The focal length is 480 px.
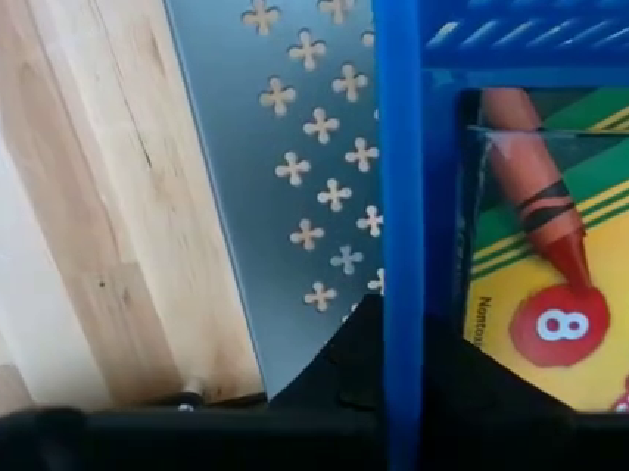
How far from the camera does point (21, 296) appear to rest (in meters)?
0.273

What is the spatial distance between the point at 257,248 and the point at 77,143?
184mm

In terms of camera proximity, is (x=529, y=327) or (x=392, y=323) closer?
(x=392, y=323)

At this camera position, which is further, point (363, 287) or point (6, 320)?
point (6, 320)

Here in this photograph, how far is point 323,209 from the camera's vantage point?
0.362ft

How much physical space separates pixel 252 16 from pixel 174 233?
0.187m

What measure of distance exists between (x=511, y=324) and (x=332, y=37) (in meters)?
0.080

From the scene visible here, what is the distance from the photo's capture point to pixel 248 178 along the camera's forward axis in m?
0.108

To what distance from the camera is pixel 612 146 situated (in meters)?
0.103

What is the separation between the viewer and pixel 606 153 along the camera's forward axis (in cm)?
10.4

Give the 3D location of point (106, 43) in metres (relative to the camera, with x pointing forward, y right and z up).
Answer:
(0.239, -0.102, 0.094)

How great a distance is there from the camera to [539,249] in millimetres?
112

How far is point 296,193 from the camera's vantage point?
10.9 centimetres

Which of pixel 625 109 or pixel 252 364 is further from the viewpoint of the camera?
pixel 252 364

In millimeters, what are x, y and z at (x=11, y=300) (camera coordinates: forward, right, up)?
(274, -168, -36)

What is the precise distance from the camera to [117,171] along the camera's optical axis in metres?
0.257

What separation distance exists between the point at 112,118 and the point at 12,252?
0.304 ft
